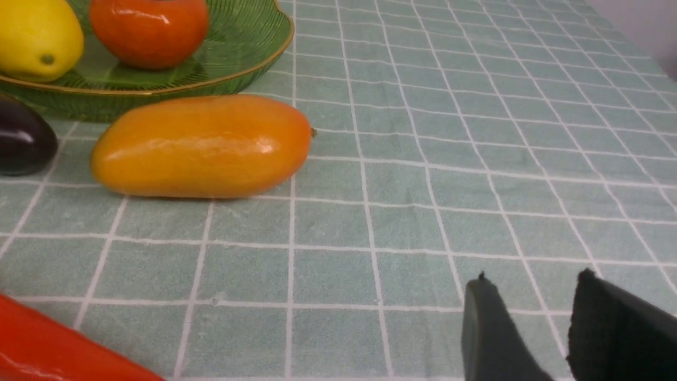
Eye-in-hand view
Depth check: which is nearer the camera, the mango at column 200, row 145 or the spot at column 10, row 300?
the spot at column 10, row 300
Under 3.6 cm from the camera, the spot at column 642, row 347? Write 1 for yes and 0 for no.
0
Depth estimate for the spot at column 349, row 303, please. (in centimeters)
25.1 cm
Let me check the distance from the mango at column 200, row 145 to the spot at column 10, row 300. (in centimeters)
10.8 cm
